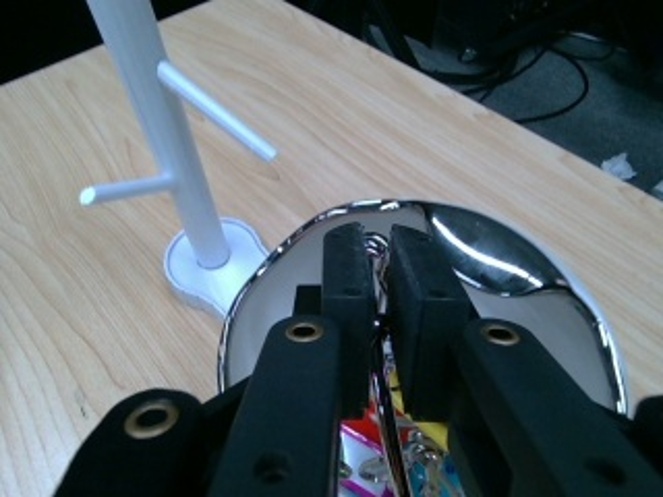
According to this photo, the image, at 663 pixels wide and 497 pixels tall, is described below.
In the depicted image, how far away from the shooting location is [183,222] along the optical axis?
0.779 ft

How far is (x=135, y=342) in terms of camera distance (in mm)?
253

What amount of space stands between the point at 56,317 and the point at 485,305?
0.814 ft

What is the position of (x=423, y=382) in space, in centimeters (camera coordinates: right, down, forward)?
(1.6, 2.4, 8.0)

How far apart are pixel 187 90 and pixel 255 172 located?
0.16m

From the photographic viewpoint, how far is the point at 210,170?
337 millimetres

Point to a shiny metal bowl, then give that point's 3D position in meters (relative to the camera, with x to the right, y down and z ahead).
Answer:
(496, 249), at (0.050, 0.000, 0.136)

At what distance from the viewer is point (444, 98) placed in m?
0.38

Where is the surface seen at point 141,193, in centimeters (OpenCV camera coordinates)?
(-8.0, -2.3, 19.2)

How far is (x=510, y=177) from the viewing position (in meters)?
0.32

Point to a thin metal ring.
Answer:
(380, 367)

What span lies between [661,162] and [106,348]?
1451 millimetres

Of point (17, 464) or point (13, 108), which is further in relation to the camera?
point (13, 108)

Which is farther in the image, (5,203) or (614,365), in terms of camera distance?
(5,203)

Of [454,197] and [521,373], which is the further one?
[454,197]

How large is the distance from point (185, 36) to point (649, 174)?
1.25 meters

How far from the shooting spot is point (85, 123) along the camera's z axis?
0.38 m

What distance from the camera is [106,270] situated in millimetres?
284

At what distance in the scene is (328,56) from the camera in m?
0.42

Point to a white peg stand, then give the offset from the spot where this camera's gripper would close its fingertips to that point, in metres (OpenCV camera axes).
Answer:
(143, 114), offset (-0.087, -0.061, 0.071)
